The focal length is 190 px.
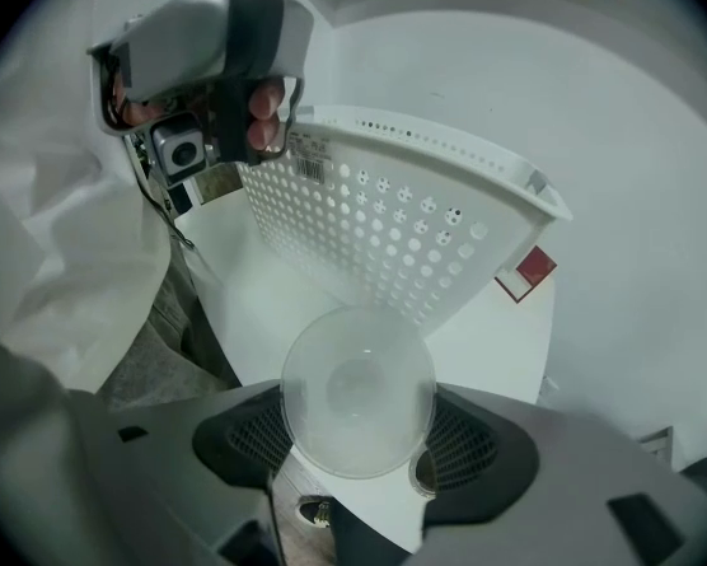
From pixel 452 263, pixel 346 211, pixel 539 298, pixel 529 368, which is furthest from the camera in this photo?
pixel 539 298

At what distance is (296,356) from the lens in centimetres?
8.7

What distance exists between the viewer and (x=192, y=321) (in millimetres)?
248

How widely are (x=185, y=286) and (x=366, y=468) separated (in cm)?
33.0

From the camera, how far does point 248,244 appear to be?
326 mm

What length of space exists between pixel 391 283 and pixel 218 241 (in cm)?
34.8

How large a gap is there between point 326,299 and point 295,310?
44 mm

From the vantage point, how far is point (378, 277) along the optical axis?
0.175 metres

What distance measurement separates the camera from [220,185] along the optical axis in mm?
1891

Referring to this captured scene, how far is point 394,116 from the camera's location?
25.3cm

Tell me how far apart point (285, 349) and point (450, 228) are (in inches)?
8.25

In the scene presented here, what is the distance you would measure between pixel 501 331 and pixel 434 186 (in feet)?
0.904

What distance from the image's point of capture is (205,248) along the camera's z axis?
320mm

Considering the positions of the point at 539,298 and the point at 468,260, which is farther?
the point at 539,298

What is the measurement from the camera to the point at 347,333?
3.59 inches

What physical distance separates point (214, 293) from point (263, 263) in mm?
89

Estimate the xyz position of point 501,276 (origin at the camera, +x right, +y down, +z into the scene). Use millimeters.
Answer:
(280, -14, 309)

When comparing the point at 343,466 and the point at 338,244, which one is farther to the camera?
the point at 338,244

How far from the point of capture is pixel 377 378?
3.30 inches

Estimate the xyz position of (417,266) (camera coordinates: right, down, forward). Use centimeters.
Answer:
(4.7, -1.2, 13.7)

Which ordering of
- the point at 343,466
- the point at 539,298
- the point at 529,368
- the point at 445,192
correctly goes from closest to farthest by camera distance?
1. the point at 343,466
2. the point at 445,192
3. the point at 529,368
4. the point at 539,298

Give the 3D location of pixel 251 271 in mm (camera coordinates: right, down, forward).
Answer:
(-161, -19, 287)

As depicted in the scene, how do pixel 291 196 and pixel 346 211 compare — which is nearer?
pixel 346 211
